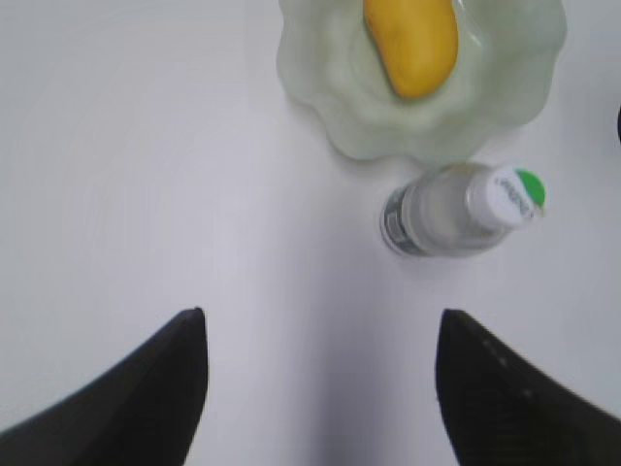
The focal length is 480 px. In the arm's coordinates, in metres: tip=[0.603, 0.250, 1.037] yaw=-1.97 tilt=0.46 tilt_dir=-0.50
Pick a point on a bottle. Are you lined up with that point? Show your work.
Bottle: at (456, 213)
Going straight down, the gripper lands at: (299, 290)
Offset right in the image ≈ 0.079 m
Offset up in the image ≈ 0.049 m
Image right, in the arm's axes = (cos(yaw), sin(yaw)) = (cos(-1.97), sin(-1.97)) = (-0.389, -0.921)
Image up, in the arm's axes = (-sin(yaw), cos(yaw)) = (0.921, -0.389)
Move = offset right × image right + offset up × image up = 0.079 × (-0.389, -0.921) + 0.049 × (0.921, -0.389) = (0.014, -0.092) m
Target = tip + move = (0.603, 0.250) + (0.014, -0.092) = (0.617, 0.158) m
Length of the move = √(0.014² + (-0.092)²) = 0.093 m
Lined up (within 0.02 m)? 0.093 ≥ 0.02, so no
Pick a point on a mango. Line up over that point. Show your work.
Mango: at (414, 33)
Going straight down, the gripper lands at: (299, 290)
Offset right in the image ≈ 0.079 m
Offset up in the image ≈ 0.185 m
Image right, in the arm's axes = (cos(yaw), sin(yaw)) = (cos(-1.97), sin(-1.97)) = (-0.389, -0.921)
Image up, in the arm's axes = (-sin(yaw), cos(yaw)) = (0.921, -0.389)
Move = offset right × image right + offset up × image up = 0.079 × (-0.389, -0.921) + 0.185 × (0.921, -0.389) = (0.140, -0.145) m
Target = tip + move = (0.603, 0.250) + (0.140, -0.145) = (0.743, 0.105) m
Length of the move = √(0.140² + (-0.145)²) = 0.202 m
Lined up already (within 0.02 m)? 0.202 ≥ 0.02, so no
